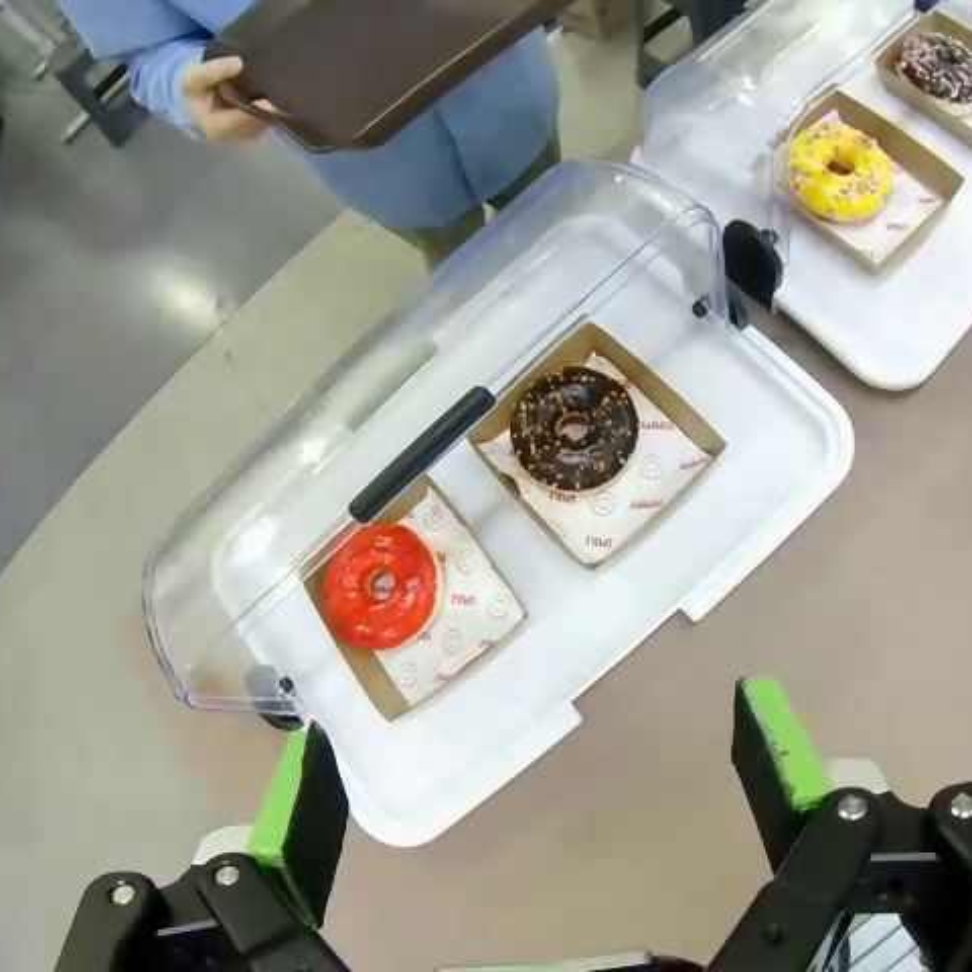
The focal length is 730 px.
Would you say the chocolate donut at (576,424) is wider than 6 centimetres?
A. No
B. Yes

B. Yes

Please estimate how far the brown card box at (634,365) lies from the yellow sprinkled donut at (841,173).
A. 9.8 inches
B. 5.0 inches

A. 9.8 inches

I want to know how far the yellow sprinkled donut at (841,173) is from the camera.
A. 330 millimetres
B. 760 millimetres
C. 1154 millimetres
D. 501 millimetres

D. 501 millimetres

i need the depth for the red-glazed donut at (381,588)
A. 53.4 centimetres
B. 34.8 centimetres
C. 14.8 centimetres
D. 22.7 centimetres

A. 53.4 centimetres

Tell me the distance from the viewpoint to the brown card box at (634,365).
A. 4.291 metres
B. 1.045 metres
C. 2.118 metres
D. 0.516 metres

D. 0.516 metres

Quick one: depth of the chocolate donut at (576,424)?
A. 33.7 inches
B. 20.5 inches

B. 20.5 inches

